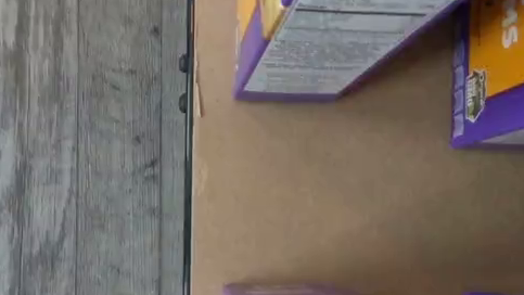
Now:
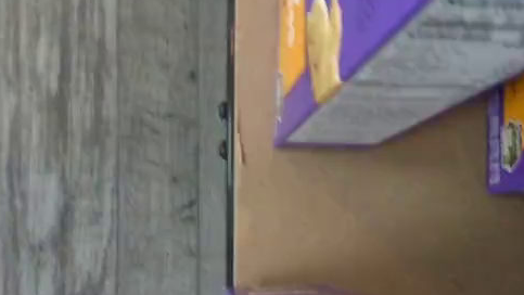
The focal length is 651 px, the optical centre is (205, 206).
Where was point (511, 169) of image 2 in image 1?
[474, 120]
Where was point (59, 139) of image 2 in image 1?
[16, 95]
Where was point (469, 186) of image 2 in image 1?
[431, 141]
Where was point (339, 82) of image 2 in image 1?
[281, 9]
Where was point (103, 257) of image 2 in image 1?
[62, 217]
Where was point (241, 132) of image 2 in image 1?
[199, 82]
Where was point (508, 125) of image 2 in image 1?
[472, 74]
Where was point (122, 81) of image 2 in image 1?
[82, 36]
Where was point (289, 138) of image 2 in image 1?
[246, 86]
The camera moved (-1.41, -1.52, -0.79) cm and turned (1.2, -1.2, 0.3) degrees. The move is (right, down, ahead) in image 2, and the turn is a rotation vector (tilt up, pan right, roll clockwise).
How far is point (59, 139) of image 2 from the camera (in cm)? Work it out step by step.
Match in image 1: (16, 95)
Lens distortion: small
Corrected for the turn = (16, 95) rotated by (-1.2, 1.2, -0.3) degrees = (31, 111)
Parallax in x = 31 - 59 = -28 px
Pixels from centre = 31 - 205 = -174 px
Depth = (focal length · move right - pixels from centre · move ahead) / parallax = (651 · (-1.41) - (-174) · (-0.79)) / (-28) = (-917.91 - 137.46) / (-28) = -1055.37 / (-28) = 37.7 cm
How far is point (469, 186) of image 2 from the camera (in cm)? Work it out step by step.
Match in image 1: (431, 141)
Lens distortion: small
Corrected for the turn = (431, 141) rotated by (-1.2, 1.2, -0.3) degrees = (446, 153)
Parallax in y = 153 - 186 = -33 px
Pixels from centre = 153 - 206 = -53 px
Depth = (focal length · move down - pixels from centre · move ahead) / parallax = (651 · (-1.52) - (-53) · (-0.79)) / (-33) = (-989.52 - 41.87) / (-33) = -1031.39 / (-33) = 31.3 cm
